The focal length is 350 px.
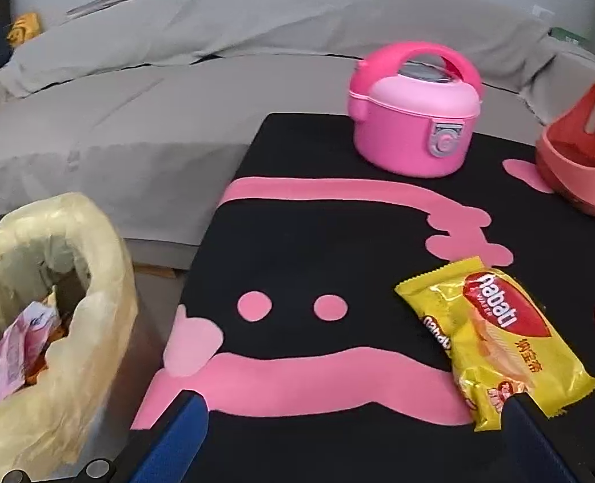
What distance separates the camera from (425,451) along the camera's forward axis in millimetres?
134

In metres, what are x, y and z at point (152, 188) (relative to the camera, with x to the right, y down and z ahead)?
(-0.289, -0.111, 0.656)

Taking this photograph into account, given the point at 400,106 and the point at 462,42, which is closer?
the point at 400,106

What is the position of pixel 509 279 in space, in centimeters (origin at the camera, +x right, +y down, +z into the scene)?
(12.8, 2.0, 18.4)

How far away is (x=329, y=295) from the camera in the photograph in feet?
0.673

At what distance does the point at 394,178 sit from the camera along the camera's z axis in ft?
0.970

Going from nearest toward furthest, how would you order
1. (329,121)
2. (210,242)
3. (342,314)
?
(342,314) < (210,242) < (329,121)

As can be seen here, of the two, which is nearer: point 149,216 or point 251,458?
point 251,458

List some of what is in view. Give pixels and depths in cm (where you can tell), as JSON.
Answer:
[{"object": "yellow crinkled wafer wrapper", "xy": [495, 335], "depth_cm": 16.8}, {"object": "yellow-lined trash bin", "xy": [18, 327]}]

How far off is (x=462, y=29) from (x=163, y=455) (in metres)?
1.122

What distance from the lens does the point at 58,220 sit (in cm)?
25.7

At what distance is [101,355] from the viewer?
0.568 feet

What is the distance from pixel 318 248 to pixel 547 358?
15.9cm

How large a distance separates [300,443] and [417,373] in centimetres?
7.1

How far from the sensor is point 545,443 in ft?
0.202

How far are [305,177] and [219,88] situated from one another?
0.594 meters

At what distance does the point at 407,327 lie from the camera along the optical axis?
0.188 m

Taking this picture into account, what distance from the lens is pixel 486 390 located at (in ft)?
0.475
